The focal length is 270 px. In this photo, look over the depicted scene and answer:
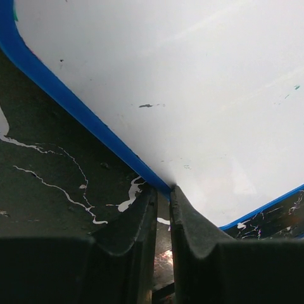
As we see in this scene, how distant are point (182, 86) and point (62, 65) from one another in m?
0.04

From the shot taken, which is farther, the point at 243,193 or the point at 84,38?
the point at 243,193

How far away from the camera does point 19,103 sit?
89 mm

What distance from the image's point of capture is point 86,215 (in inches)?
5.87

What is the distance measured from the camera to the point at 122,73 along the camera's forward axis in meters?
0.09

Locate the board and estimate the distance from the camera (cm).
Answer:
(231, 89), 10.9 cm

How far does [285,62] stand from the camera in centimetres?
10.7

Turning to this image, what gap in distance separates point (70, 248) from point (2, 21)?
65 millimetres

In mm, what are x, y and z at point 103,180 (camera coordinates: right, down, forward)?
(-23, 13, 131)

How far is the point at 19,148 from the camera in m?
0.10

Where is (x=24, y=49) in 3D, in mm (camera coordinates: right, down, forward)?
(-35, -28, 77)

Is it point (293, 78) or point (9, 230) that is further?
point (9, 230)

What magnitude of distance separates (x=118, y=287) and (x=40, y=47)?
0.07 metres

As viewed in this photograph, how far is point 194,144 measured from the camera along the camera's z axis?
0.420 feet

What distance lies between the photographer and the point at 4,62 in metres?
0.08

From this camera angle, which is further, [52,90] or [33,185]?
[33,185]

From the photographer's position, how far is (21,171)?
111 millimetres

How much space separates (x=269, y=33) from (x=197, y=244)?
0.08 meters
